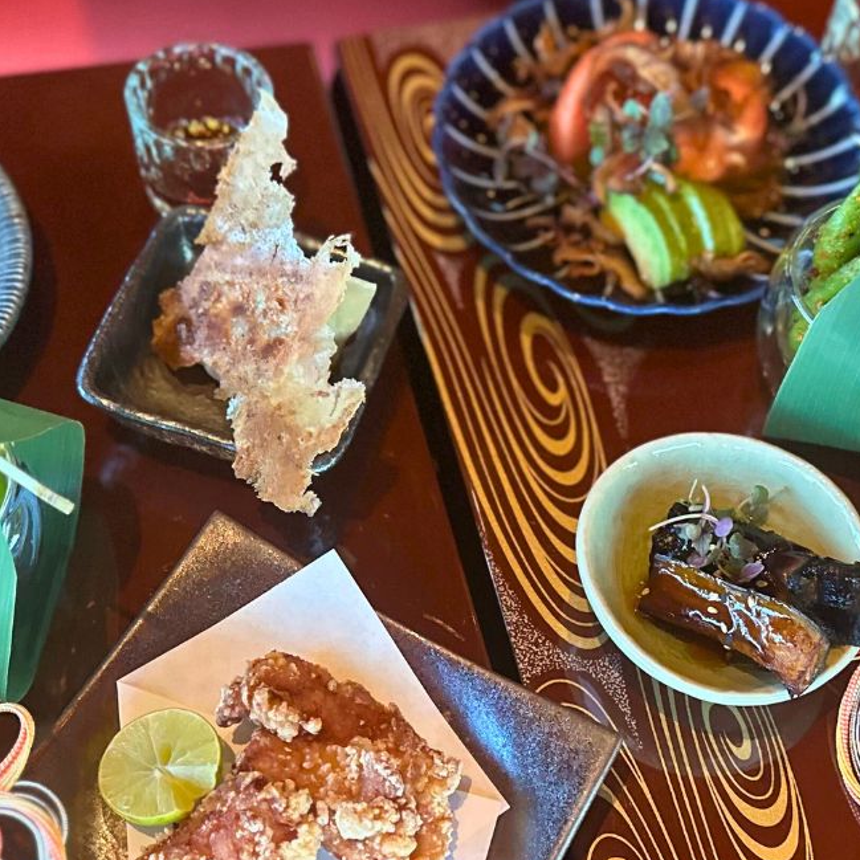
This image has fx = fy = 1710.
(1) What's the as-the-crow-flies distance from the point at (812, 56) to the crispy cracker shard seen at (264, 318)? Tell me briefly.
Solution: Around 29.7 centimetres, point to point.
(2) Which one is more distant from the lens: the crispy cracker shard seen at (264, 318) or the point at (812, 56)? Answer in a sentence.
Solution: The point at (812, 56), it's more distant.
(3) Estimate how far the point at (155, 673) lies from the point at (164, 325) in the physical scene. Tell me briefly.
Solution: approx 14.3 centimetres
